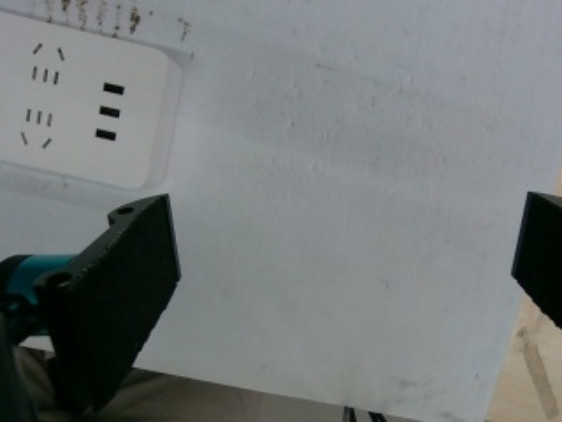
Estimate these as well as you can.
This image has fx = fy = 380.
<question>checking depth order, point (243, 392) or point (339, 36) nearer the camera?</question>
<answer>Point (339, 36), I think.</answer>
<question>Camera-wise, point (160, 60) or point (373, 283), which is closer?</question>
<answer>That's point (160, 60).</answer>
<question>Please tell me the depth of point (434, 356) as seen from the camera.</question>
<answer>About 10.8 in from the camera.</answer>
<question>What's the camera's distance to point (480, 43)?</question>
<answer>Maybe 9.9 in.</answer>
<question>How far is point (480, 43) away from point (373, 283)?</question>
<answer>About 7.2 in apart.</answer>
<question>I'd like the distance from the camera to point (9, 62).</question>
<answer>Looks like 9.3 in.</answer>
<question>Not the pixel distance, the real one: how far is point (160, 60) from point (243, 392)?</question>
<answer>They're about 14.4 in apart.</answer>
